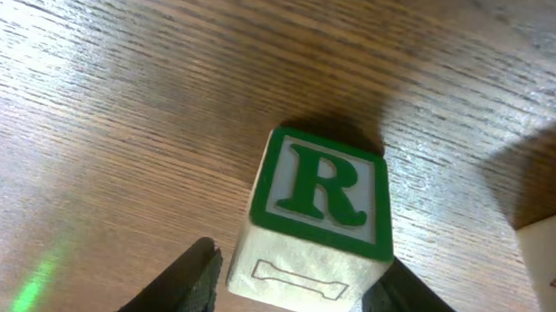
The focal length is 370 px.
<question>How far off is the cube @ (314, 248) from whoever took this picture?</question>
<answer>71 mm</answer>
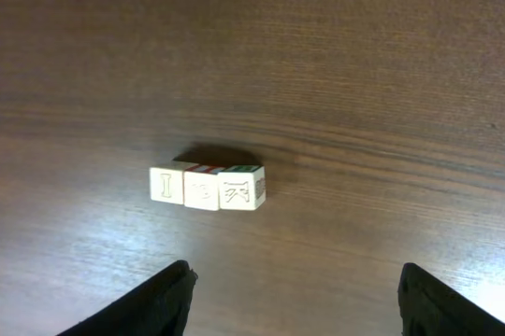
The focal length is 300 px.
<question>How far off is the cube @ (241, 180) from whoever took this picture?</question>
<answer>235 mm</answer>
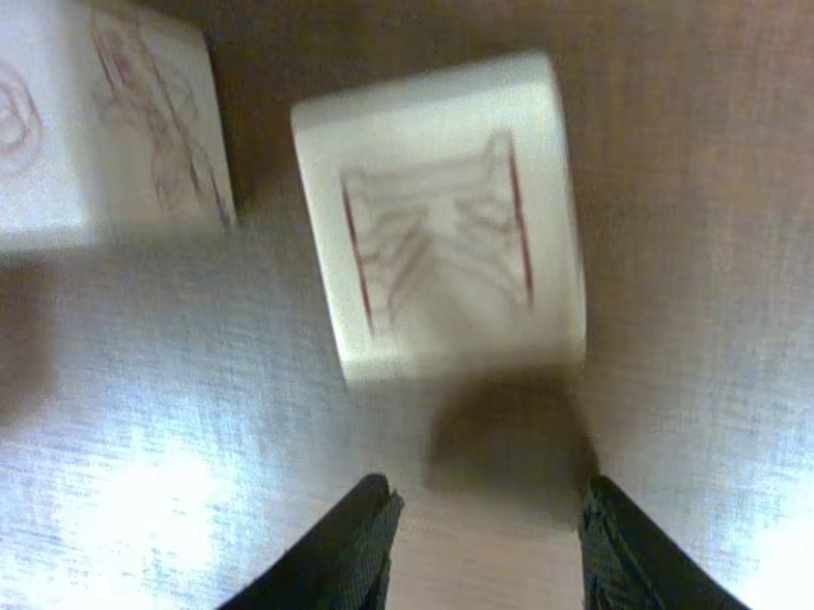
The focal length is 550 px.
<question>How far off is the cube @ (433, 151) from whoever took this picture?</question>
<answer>61 mm</answer>
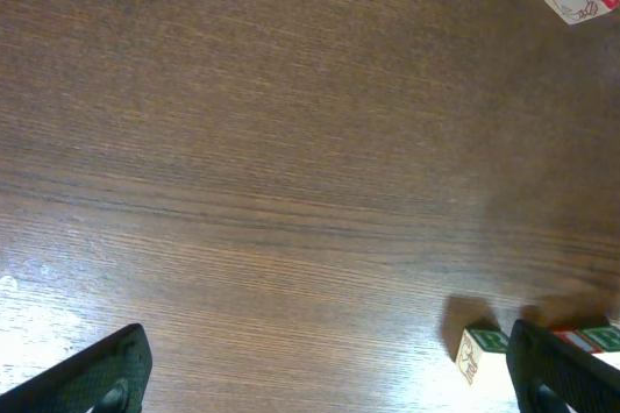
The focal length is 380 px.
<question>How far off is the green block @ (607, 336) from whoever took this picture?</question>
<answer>256 mm</answer>
